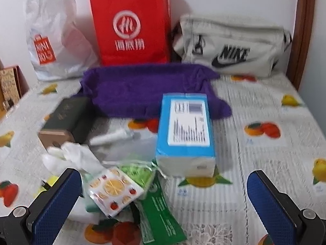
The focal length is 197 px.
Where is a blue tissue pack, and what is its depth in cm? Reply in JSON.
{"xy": [186, 131], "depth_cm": 31.3}
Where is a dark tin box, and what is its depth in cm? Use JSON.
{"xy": [68, 120], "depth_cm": 34.2}
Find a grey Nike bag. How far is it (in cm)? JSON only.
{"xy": [230, 47], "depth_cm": 52.6}
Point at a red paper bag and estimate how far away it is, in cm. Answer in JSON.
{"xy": [131, 24], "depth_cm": 53.9}
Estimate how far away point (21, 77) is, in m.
0.825
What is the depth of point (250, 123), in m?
0.406
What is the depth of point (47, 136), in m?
0.323
